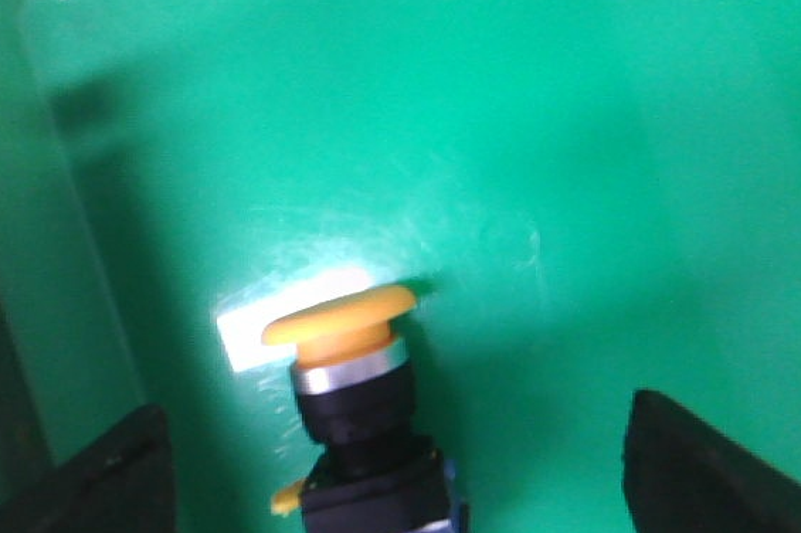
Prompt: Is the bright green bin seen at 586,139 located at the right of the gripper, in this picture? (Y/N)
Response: Y

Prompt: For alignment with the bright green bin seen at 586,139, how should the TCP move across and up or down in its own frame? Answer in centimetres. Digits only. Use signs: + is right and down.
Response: [4.8, -3.5]

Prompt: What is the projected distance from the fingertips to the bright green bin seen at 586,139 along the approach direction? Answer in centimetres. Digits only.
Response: 9.0

